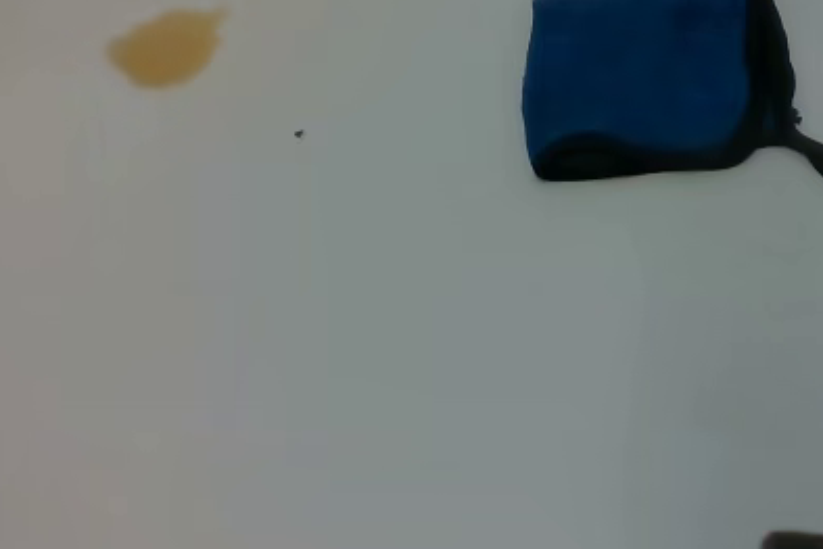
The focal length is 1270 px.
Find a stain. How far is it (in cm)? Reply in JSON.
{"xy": [166, 49], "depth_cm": 63.4}
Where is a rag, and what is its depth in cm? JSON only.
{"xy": [648, 80], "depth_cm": 59.1}
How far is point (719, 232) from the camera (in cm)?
56.2
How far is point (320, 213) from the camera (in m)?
0.578
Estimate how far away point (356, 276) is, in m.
0.560
